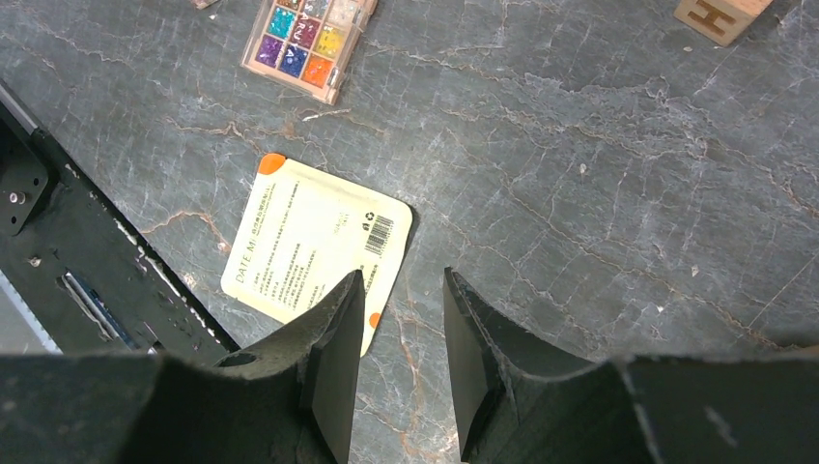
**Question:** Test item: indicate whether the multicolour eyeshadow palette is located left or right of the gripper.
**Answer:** left

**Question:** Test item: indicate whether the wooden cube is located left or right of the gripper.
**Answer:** right

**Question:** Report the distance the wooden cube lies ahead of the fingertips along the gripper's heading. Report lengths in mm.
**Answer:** approximately 109 mm

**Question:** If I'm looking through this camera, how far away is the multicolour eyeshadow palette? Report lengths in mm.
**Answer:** approximately 263 mm

